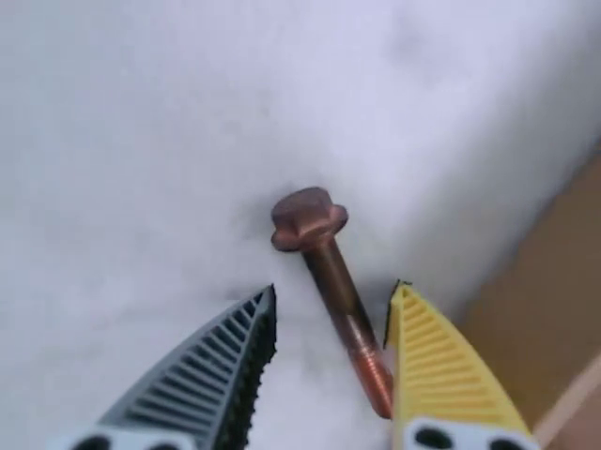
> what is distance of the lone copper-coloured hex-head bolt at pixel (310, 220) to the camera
Approx. 11.7 cm
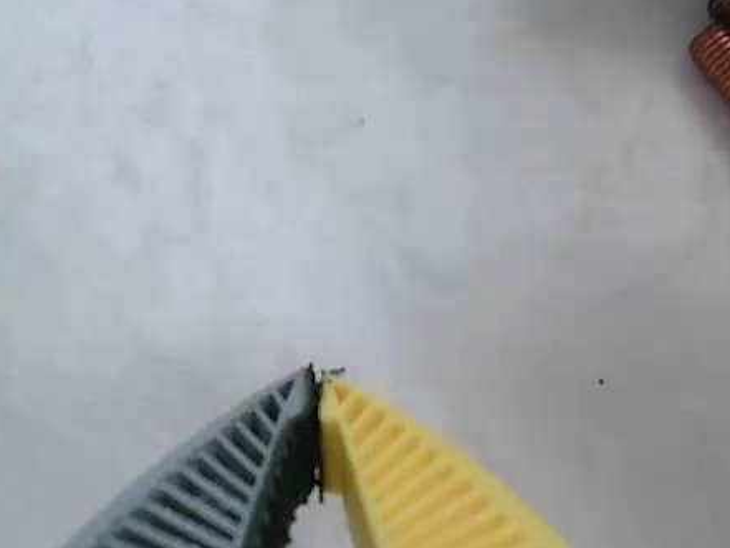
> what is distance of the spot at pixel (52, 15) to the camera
Approx. 17.6 cm
